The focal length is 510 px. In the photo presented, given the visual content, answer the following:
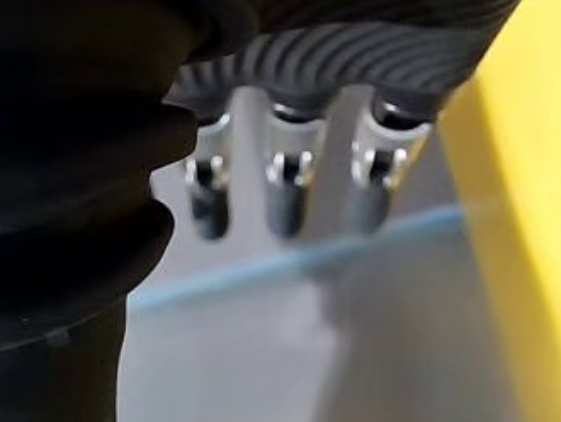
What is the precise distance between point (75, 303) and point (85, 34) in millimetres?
32

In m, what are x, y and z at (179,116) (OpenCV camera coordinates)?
(-0.014, -0.012, 0.071)

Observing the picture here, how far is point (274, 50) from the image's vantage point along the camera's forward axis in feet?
0.315

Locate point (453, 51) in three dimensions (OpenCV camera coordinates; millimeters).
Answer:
(32, -29, 106)

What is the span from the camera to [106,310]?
70 mm

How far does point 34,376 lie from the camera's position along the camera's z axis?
2.67 inches

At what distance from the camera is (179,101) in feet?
0.367

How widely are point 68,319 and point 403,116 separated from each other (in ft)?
0.368

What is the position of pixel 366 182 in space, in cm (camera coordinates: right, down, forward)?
(2.7, -0.8, 17.4)

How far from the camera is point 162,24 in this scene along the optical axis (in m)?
0.062

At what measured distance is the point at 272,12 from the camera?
0.280 feet

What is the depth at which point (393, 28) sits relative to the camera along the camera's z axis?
9.6 centimetres

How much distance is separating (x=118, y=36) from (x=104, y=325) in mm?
39

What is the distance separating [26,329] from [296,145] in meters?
0.121

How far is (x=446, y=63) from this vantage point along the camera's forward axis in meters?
0.109

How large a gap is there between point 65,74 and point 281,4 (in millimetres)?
40

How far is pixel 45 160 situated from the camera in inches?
2.13
